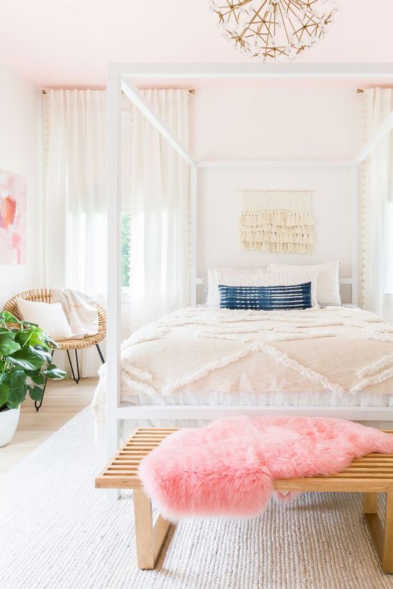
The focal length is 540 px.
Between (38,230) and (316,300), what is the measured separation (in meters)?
2.45

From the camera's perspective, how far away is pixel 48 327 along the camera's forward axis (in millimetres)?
4031

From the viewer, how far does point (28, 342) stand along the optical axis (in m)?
3.18

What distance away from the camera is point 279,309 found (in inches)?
148

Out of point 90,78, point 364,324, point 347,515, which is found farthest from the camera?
point 90,78

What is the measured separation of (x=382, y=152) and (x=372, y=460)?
3319 mm

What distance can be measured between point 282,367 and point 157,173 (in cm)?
280

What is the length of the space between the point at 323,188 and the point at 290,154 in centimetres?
41

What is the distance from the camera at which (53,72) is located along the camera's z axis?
432cm

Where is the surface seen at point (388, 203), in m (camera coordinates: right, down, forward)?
(1.58, -0.75, 4.47)

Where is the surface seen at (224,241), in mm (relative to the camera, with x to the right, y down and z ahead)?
(240, -464, 4738)

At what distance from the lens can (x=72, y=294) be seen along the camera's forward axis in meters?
4.40

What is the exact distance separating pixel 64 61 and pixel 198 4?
137cm

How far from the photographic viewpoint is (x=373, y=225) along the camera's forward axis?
452 cm

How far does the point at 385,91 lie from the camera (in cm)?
451

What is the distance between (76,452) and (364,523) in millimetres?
1497

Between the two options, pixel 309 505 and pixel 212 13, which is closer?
pixel 309 505

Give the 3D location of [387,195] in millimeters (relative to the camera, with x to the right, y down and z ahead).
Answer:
(1560, -807, 4453)

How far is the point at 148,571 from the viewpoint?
68.6 inches

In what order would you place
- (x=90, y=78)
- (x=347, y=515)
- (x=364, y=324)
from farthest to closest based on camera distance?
(x=90, y=78)
(x=364, y=324)
(x=347, y=515)

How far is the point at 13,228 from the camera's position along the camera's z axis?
424 centimetres

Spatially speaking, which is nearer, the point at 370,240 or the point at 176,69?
the point at 176,69

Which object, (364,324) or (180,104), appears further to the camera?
(180,104)
